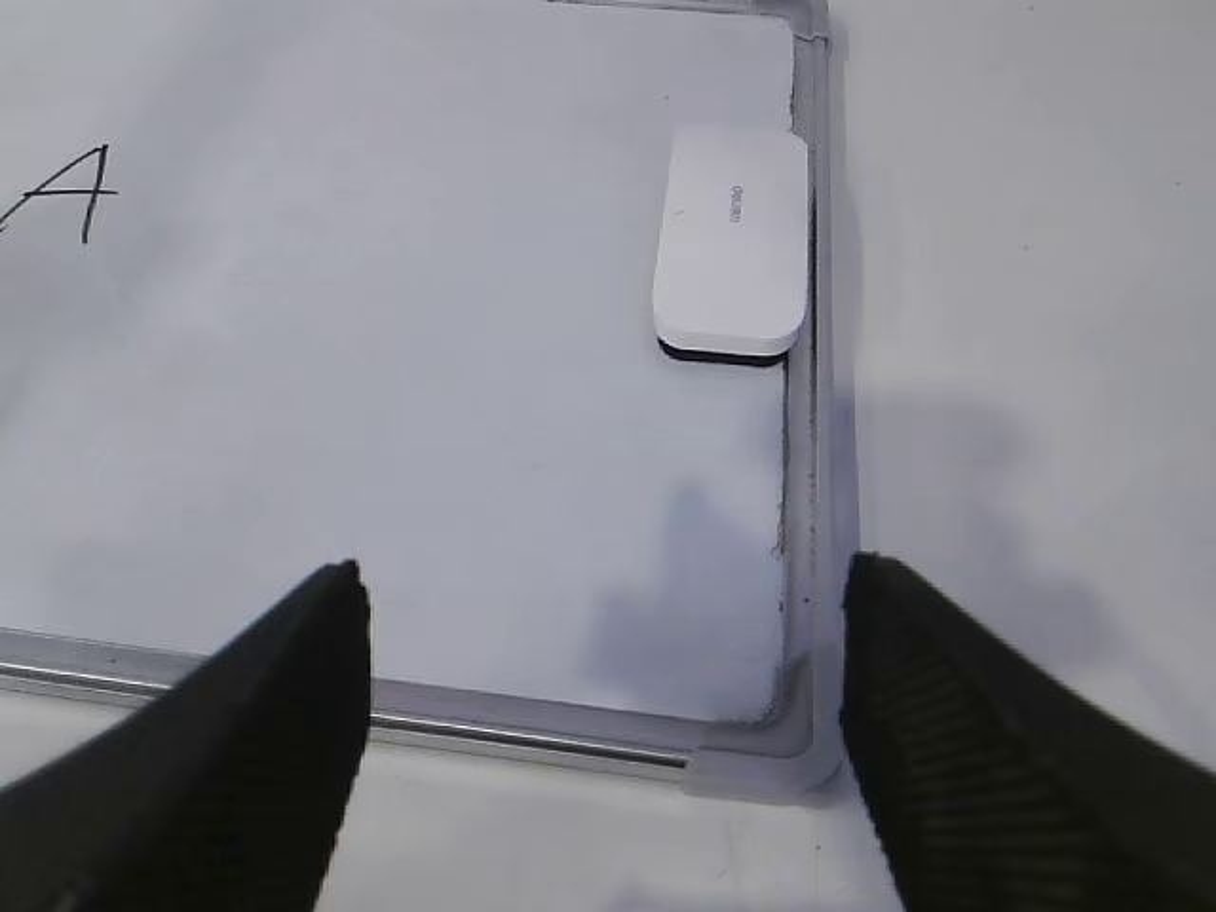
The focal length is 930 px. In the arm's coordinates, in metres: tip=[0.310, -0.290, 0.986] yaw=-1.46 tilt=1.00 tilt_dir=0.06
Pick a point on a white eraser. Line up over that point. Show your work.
White eraser: pixel (736, 228)
Where the gripper would land: (546, 853)
Gap right in the picture ≈ 0.076 m
Gap up in the picture ≈ 0.241 m
Picture right, in the arm's axes = (cos(yaw), sin(yaw)) = (cos(-1.46), sin(-1.46)) = (0.111, -0.994)
Picture up, in the arm's axes = (-sin(yaw), cos(yaw)) = (0.994, 0.111)
Move = gap right × picture right + gap up × picture up = 0.076 × (0.111, -0.994) + 0.241 × (0.994, 0.111) = (0.248, -0.049) m
New position = tip + move = (0.310, -0.290) + (0.248, -0.049) = (0.558, -0.339) m
Length of the move = √(0.248² + (-0.049)²) = 0.253 m
Lined up to begin with (within 0.02 m)? 0.253 ≥ 0.02, so no
